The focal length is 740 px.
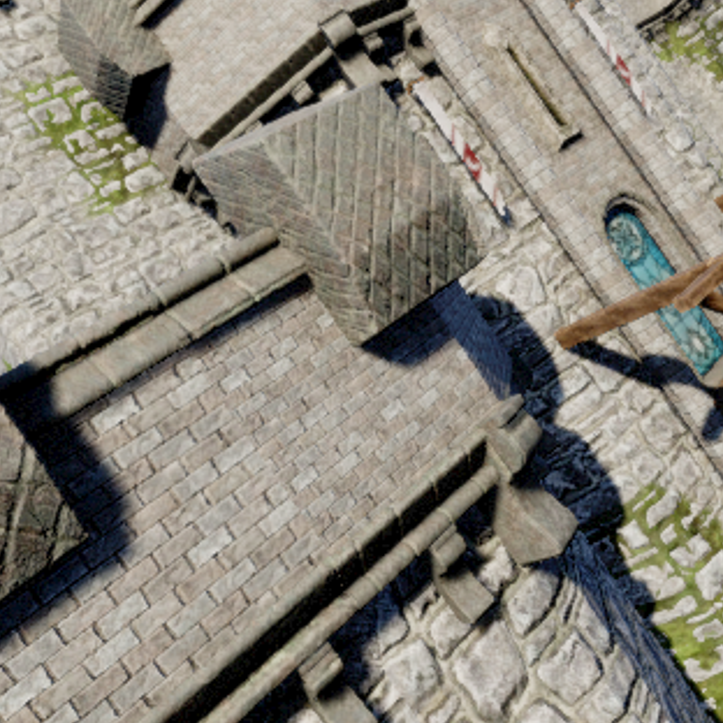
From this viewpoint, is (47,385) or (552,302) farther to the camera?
(552,302)

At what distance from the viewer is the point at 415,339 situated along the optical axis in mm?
6763

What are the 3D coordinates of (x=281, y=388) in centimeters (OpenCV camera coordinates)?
(-66, 22, 602)

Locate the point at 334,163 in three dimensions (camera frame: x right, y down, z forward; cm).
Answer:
(-23, -161, 605)

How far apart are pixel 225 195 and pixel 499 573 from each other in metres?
4.30

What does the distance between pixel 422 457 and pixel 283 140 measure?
2882mm

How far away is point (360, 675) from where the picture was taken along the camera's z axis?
6.14 m

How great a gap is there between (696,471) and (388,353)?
970cm

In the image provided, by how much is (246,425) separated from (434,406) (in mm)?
1768

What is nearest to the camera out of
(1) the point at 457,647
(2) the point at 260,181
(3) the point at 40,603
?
(3) the point at 40,603

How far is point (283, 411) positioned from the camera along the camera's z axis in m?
5.97

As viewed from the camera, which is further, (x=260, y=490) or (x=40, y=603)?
(x=260, y=490)

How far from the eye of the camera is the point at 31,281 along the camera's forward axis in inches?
516

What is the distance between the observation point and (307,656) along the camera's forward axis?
558cm

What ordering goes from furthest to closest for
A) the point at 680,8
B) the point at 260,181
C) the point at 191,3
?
the point at 680,8
the point at 191,3
the point at 260,181

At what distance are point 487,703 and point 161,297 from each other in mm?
4507

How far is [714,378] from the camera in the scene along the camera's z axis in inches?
576

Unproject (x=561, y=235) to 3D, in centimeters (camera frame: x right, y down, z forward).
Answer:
(363, -230, 1375)

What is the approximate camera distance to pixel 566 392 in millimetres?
13335

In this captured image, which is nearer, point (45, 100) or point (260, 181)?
point (260, 181)

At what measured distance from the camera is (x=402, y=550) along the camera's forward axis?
6.16 metres

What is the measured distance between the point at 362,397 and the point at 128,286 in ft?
29.1

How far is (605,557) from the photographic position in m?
13.6
